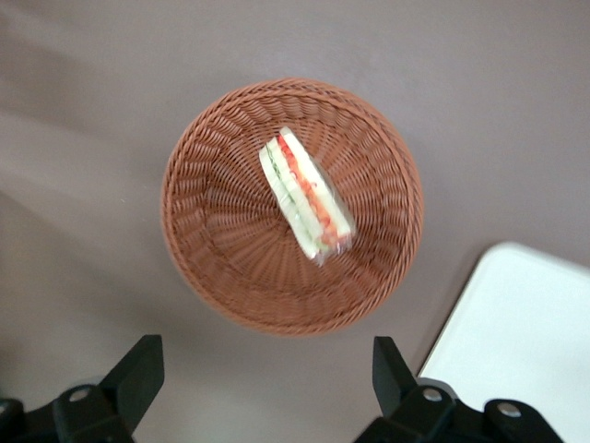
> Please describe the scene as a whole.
A round, reddish-brown woven basket rests on a plain grey surface and holds a sandwich in clear wrapping. A white object with a rounded corner is partly visible at the lower right. Two black gripper fingers extend into view from the bottom of the image.
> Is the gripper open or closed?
The gripper is open.
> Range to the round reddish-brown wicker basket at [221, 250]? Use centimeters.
The round reddish-brown wicker basket at [221, 250] sits about 46.0 cm away.
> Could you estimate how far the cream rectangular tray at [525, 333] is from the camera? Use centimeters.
About 47.4 cm from the camera.
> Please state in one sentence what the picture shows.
The picture shows a wrapped sandwich lying in a round, reddish-brown woven basket on a grey surface, with black gripper fingers at the lower edge.
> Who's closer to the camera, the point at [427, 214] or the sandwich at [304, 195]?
Closer: the sandwich at [304, 195]
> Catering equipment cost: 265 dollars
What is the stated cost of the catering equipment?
The stated cost is 265 dollars.
